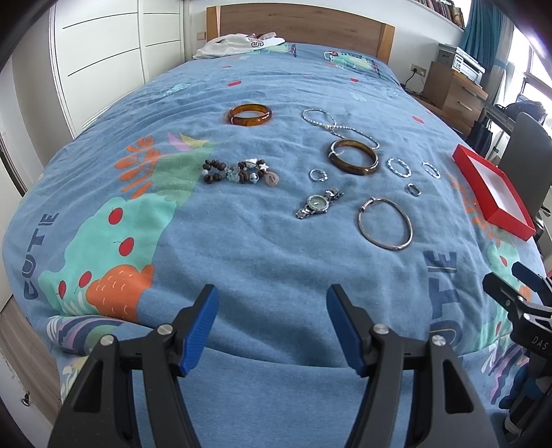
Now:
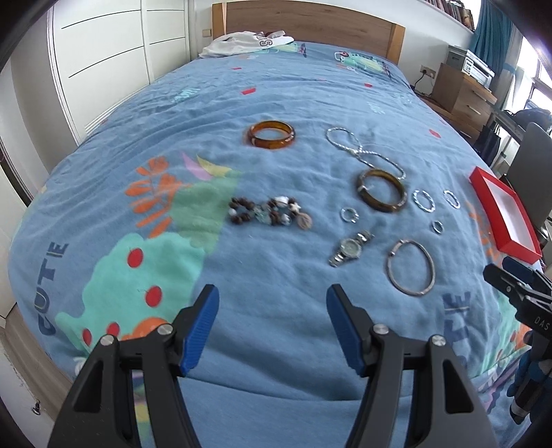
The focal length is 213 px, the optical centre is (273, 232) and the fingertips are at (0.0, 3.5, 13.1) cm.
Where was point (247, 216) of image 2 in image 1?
[219, 176]
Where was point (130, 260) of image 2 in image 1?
[111, 218]
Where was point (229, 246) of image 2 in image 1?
[199, 199]
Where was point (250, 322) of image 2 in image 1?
[210, 262]
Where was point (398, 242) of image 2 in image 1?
[370, 199]
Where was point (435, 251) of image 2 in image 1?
[412, 210]
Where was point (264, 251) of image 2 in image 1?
[231, 202]
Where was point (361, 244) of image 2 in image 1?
[329, 199]
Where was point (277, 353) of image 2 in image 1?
[235, 294]
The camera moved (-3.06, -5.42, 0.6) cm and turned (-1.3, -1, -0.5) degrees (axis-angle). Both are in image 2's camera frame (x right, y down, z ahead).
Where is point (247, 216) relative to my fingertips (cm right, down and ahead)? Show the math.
Same point in image 1: (219, 176)
Lens distortion: too large to triangulate
Depth by eye ≈ 22.7 cm
Right of the camera = (x − centre x) × depth ÷ focal length = (247 − 273) × 22.7 ÷ 213 = -2.8 cm
Down from the camera = (y − centre y) × depth ÷ focal length = (216 − 232) × 22.7 ÷ 213 = -1.7 cm
From the fingertips = (right, down, depth) − fingertips = (-2.8, -1.7, 22.7) − (0.0, 3.5, 13.1) = (-2.8, -5.2, 9.6) cm
Between the fingers? no
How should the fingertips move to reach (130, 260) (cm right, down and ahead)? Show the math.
Same point in image 1: (111, 218)
Lens distortion: too large to triangulate
Depth by eye ≈ 19.6 cm
Right of the camera ≈ -15.9 cm
Down from the camera ≈ 3.1 cm
From the fingertips = (right, down, depth) − fingertips = (-15.9, 3.1, 19.6) − (0.0, 3.5, 13.1) = (-15.9, -0.4, 6.5) cm
Between the fingers? no
